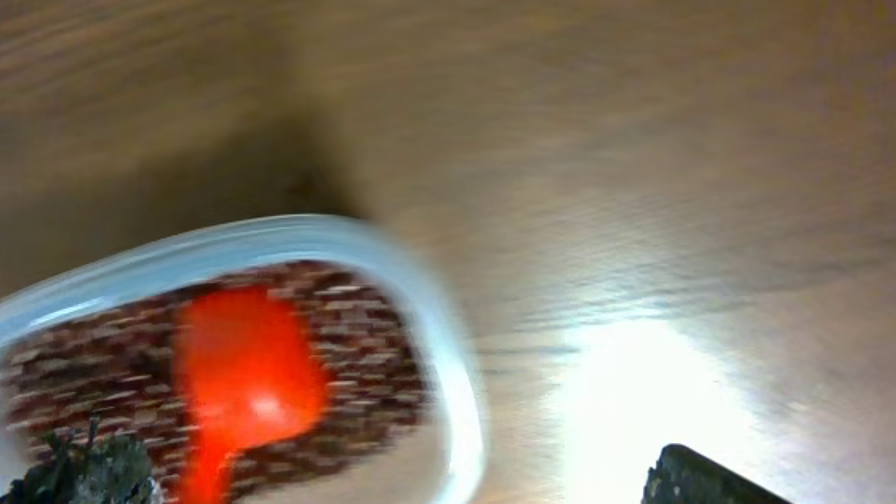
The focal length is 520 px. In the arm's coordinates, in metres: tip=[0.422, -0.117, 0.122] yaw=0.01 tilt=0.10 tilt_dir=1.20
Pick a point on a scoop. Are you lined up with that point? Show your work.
Scoop: at (248, 372)
Spot straight below the gripper: (398, 297)
Error right in the picture ≈ -0.048 m
Error up in the picture ≈ -0.020 m
Picture right, in the arm's axes = (cos(yaw), sin(yaw)) = (cos(0.01), sin(0.01)) = (1.000, 0.010)
Picture up, in the arm's axes = (-sin(yaw), cos(yaw)) = (-0.010, 1.000)
Move = error right × picture right + error up × picture up = -0.048 × (1.000, 0.010) + (-0.020) × (-0.010, 1.000) = (-0.048, -0.020) m
Goal = tip + move = (0.422, -0.117) + (-0.048, -0.020) = (0.374, -0.137) m
Distance to move = √((-0.048)² + (-0.020)²) = 0.052 m
Lined up (within 0.02 m)? 0.052 ≥ 0.02, so no
